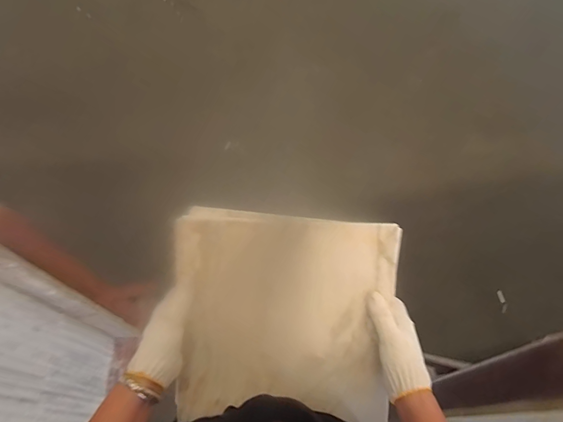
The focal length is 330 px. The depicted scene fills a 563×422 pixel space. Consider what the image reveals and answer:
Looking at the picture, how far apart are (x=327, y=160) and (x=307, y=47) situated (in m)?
0.922

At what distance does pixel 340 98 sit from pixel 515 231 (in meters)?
1.649

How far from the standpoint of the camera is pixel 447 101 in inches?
98.45

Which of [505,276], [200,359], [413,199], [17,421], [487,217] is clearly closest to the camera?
[200,359]

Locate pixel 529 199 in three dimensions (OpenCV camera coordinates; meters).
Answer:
(1.646, -0.073, 2.056)

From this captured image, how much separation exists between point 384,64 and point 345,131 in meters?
0.600

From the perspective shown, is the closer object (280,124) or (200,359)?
(200,359)

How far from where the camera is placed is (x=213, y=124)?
8.313 feet

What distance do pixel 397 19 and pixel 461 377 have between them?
2539 millimetres

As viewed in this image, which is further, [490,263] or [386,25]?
[386,25]

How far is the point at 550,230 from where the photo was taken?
6.188 ft

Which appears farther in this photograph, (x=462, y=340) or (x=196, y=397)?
(x=462, y=340)

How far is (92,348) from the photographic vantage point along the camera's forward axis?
1.006 m

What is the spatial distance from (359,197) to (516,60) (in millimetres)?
1499

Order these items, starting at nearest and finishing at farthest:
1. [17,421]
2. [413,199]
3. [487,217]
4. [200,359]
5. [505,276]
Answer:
1. [200,359]
2. [17,421]
3. [505,276]
4. [487,217]
5. [413,199]

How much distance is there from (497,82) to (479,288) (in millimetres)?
1486

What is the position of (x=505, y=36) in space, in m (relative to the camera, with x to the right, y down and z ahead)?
(1.588, -1.234, 2.215)

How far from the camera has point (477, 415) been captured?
767 mm

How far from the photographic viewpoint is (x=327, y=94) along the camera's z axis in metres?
2.743

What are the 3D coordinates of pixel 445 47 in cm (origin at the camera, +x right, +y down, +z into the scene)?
(124.6, -123.5, 240.3)

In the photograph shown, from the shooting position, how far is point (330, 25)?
253.9cm

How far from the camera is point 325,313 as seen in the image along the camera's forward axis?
0.465 metres

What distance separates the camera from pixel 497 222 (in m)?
2.221
